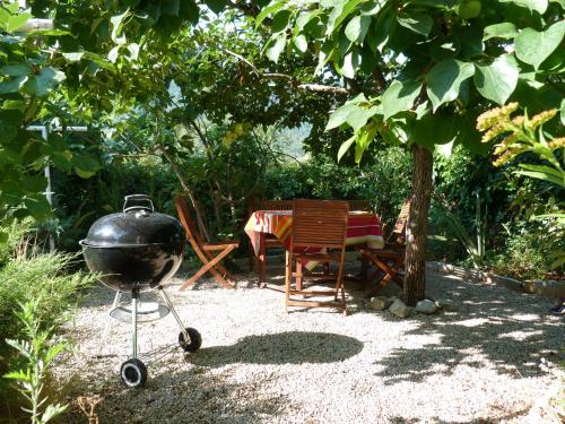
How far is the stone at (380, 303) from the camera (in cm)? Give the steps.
Edges: (369, 303), (388, 303)
Real size ≈ 19.3 cm
Apparent size = 388 − 369 = 19 px
Focal length ≈ 480 px
Depth = focal length × real size ÷ apparent size = 480 × 19.3 ÷ 19 = 487.6 cm
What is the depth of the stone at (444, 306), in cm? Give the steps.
Edges: (437, 306), (456, 306)
Real size ≈ 19.2 cm
Apparent size = 456 − 437 = 19 px
Depth = focal length × real size ÷ apparent size = 480 × 19.2 ÷ 19 = 485.1 cm
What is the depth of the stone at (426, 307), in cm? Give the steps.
Edges: (415, 307), (439, 307)
Real size ≈ 23.1 cm
Apparent size = 439 − 415 = 24 px
Depth = focal length × real size ÷ apparent size = 480 × 23.1 ÷ 24 = 462.0 cm
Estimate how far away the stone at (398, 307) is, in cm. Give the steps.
Edges: (391, 302), (409, 316)
Real size ≈ 21.2 cm
Apparent size = √((409 − 391)² + (316 − 302)²) = 23 px
Depth = focal length × real size ÷ apparent size = 480 × 21.2 ÷ 23 = 442.4 cm
